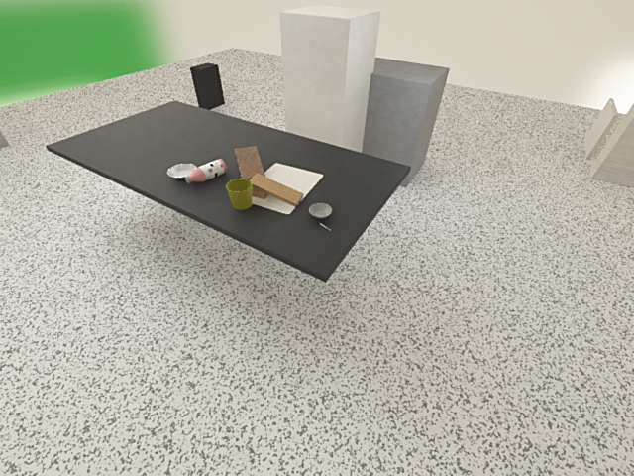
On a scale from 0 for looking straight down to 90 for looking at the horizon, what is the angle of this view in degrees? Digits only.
48
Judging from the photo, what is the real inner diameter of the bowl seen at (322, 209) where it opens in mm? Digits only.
84
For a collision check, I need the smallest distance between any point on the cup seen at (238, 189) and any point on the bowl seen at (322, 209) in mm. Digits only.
230
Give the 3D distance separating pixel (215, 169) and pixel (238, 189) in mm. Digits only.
198
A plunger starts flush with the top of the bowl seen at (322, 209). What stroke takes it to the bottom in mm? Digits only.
22
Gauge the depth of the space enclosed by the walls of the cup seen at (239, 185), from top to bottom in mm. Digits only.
81
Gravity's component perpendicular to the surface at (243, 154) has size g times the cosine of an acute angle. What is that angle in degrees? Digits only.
14
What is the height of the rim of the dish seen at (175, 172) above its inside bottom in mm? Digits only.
25
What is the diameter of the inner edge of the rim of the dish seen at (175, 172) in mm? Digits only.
119
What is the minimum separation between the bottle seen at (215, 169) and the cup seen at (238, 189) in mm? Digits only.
189
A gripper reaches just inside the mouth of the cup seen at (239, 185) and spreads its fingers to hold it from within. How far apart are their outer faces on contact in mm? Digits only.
93
